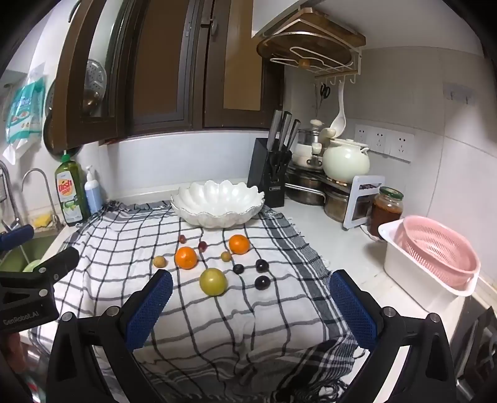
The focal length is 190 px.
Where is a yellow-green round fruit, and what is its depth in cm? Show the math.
Pixel: (213, 281)
Opposite edges: (207, 268), (218, 296)
Size in the image = sqrt((218 - 207)**2 + (296 - 268)**2) = 30 px
Real size ~ 4.9 cm
Distance from the camera = focal length * real size / size in the image = 190 * 4.9 / 30 = 31.0 cm
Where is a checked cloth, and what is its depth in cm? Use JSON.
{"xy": [217, 310], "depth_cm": 27.2}
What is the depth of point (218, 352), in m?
0.206
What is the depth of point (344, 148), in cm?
47.3
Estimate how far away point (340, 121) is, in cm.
55.0
